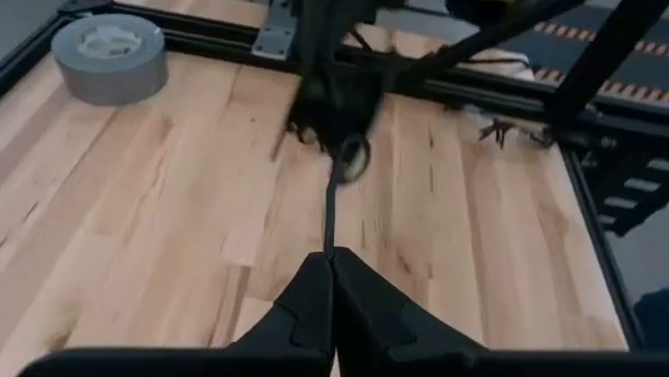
Q1. How wide is the grey tape roll, so I know how far to open the claw (centimeters)? Digits only.
A1. 12.5

Q2. What's the distance to the grey tape roll from the camera position (centimeters)? Digits only.
A2. 51.2

